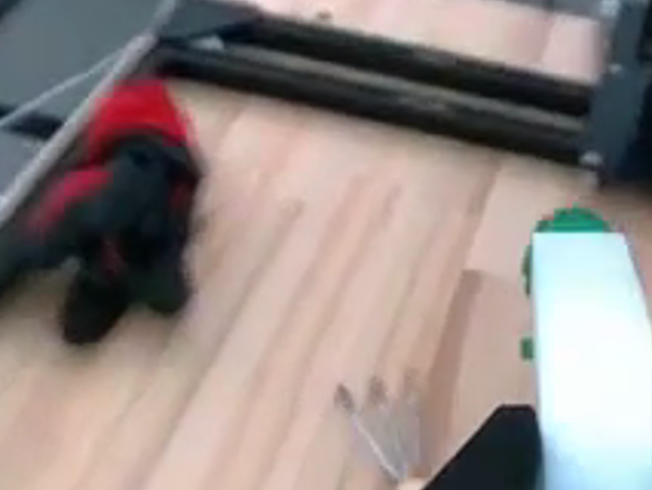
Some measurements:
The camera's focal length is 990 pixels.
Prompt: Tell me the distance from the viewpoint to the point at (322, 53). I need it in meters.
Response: 0.753 m

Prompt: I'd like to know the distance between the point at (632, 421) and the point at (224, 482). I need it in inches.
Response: 17.3 in

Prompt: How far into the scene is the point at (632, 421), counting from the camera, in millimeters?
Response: 95 mm

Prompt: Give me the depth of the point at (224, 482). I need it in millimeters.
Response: 514 mm

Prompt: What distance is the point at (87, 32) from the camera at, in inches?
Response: 90.8 in

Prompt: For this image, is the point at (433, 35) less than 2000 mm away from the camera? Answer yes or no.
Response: yes

